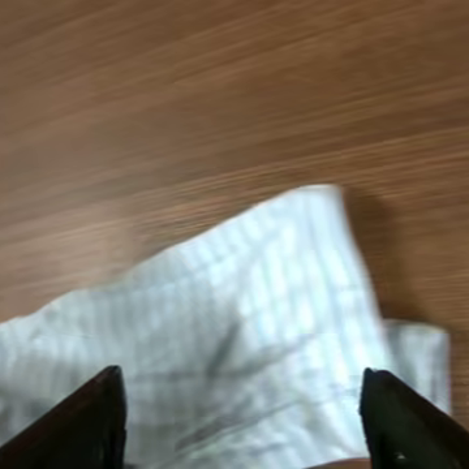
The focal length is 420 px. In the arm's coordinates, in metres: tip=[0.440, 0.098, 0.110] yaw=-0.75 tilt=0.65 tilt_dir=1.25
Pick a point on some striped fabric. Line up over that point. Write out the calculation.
Striped fabric: pixel (239, 330)
Going straight down, the gripper lands at: (324, 343)
Offset right in the picture ≈ -0.046 m
Offset up in the picture ≈ 0.004 m
Picture right, in the arm's axes = (cos(yaw), sin(yaw)) = (cos(-0.75), sin(-0.75)) = (0.732, -0.682)
Picture up, in the arm's axes = (-sin(yaw), cos(yaw)) = (0.682, 0.732)
Move = offset right · picture right + offset up · picture up = -0.046 · (0.732, -0.682) + 0.004 · (0.682, 0.732) = (-0.031, 0.034) m
Target = tip + move = (0.440, 0.098) + (-0.031, 0.034) = (0.409, 0.132) m
Length of the move = √((-0.031)² + 0.034²) = 0.046 m
Lined up to begin with (within 0.02 m)? 0.046 ≥ 0.02, so no
